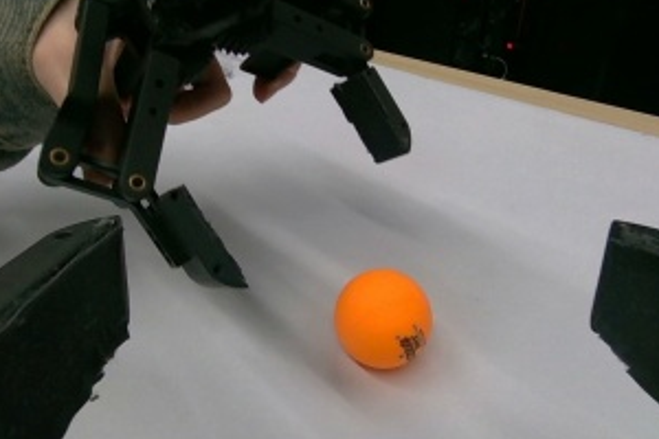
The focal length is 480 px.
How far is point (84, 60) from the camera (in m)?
0.144
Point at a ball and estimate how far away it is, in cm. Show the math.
Location: (383, 319)
Edges: (384, 268), (384, 369)
Apparent size = 369 - 268 = 101 px
Real size ≈ 3.9 cm
Depth = focal length × real size / apparent size = 480 × 3.9 / 101 = 18.5 cm
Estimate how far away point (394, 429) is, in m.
0.180
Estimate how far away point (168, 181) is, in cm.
34.0
